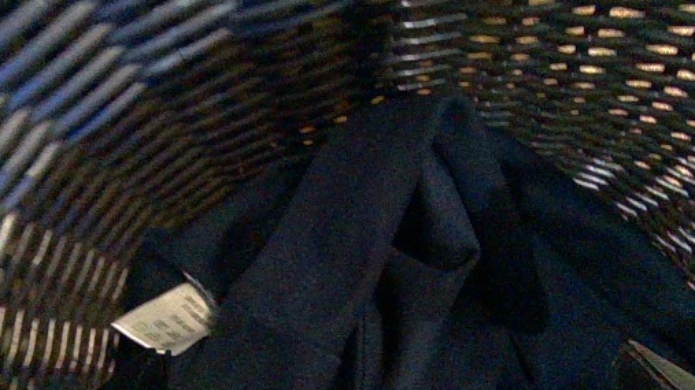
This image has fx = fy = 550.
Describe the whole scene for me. Dark navy or black fabric lies bunched up inside a basket with woven-looking sides full of small gaps. A white tag with printed text sticks out from the fabric at the lower left. Light shows through the gaps in the basket's sides.
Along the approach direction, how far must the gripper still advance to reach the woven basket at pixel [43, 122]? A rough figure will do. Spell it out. seven centimetres
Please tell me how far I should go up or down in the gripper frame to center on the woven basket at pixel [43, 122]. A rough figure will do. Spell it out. two centimetres up
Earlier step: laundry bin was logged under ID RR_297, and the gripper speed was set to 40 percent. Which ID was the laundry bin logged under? RR_297
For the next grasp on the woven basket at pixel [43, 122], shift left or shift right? left
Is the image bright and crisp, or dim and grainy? Dim and grainy
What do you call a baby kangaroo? A joey
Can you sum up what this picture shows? It shows a dark piece of cloth with a white label lying inside a woven-looking basket.
